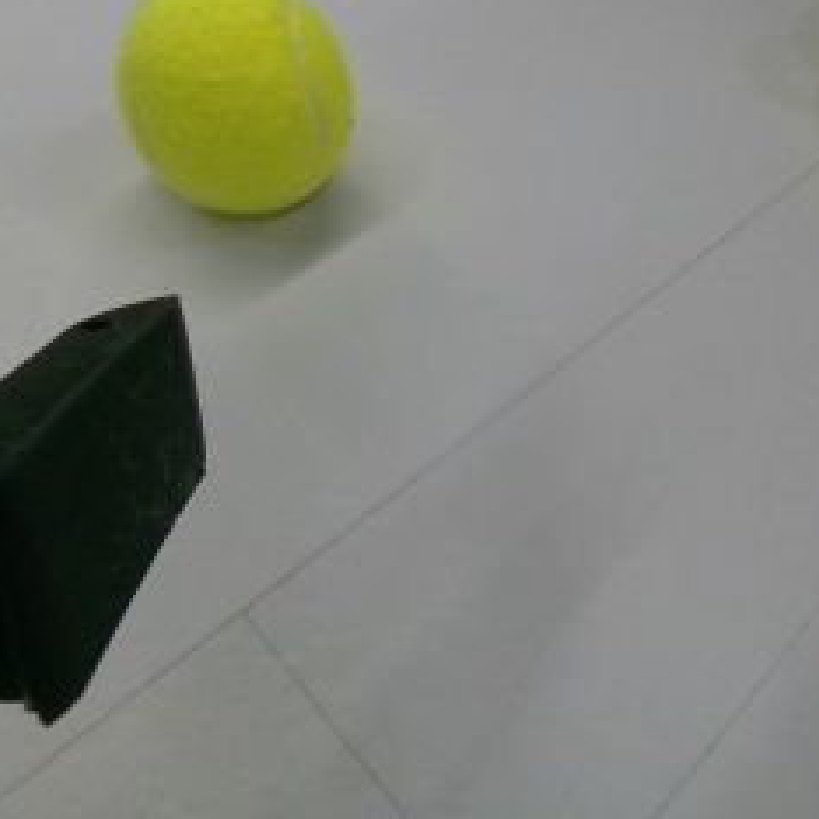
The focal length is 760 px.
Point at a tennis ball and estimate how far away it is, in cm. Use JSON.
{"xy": [232, 64], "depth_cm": 19.1}
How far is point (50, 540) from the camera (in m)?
0.067
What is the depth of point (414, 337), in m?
0.220
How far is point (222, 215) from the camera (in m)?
0.240
